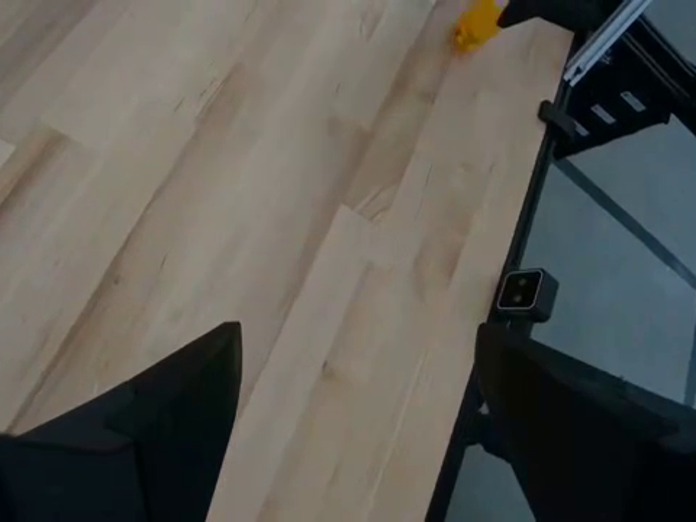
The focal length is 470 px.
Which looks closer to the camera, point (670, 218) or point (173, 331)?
point (173, 331)

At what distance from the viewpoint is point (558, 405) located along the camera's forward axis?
0.251 feet

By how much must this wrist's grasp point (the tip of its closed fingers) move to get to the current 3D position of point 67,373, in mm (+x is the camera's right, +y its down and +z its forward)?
(-194, 56, 196)

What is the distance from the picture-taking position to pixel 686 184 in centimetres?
231.4

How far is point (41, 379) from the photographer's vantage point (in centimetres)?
29.8

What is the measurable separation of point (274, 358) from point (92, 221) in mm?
172

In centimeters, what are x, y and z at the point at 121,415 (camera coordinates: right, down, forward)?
(-3.1, 2.1, 6.1)

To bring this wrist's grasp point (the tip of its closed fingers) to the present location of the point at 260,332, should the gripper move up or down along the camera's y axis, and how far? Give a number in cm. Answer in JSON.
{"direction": "down", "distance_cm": 3.7}

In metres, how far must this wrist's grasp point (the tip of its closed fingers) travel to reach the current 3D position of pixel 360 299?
0.31

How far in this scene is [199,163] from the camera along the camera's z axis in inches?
14.62

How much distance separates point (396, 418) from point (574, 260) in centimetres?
164.9

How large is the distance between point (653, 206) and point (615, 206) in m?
0.27

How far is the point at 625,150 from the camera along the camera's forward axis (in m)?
2.12

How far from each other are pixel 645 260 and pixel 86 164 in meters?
2.27

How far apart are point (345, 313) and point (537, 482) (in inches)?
13.08

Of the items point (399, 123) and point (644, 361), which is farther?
point (644, 361)

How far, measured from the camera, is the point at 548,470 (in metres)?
0.08

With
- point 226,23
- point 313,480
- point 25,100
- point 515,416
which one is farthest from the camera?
point 226,23

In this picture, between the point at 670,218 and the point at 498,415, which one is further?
the point at 670,218

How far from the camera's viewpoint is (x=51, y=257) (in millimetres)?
311

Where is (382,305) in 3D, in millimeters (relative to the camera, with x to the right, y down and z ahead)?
(31, 40, 433)

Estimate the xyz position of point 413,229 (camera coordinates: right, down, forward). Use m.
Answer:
(0.064, -0.030, 0.463)

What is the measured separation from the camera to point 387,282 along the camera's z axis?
0.44m

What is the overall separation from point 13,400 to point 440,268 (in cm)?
36.6

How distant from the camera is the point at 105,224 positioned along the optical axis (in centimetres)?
33.1

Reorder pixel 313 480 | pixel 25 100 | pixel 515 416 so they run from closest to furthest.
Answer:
pixel 515 416 < pixel 25 100 < pixel 313 480

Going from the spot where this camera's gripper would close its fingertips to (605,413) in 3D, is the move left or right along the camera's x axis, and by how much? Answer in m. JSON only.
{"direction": "right", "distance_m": 0.032}
